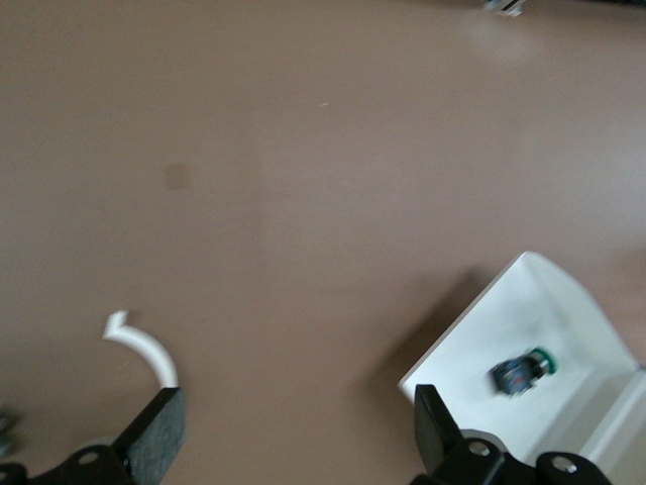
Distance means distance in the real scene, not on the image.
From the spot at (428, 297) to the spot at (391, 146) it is 8.9 inches.
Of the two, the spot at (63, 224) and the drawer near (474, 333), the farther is the drawer near (474, 333).
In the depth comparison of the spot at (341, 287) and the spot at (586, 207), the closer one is the spot at (341, 287).
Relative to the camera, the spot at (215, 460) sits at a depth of 18.1 inches.
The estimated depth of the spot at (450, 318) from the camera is 23.0 inches.
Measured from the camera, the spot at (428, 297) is 22.5 inches away.
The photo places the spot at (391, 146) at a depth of 21.9 inches.
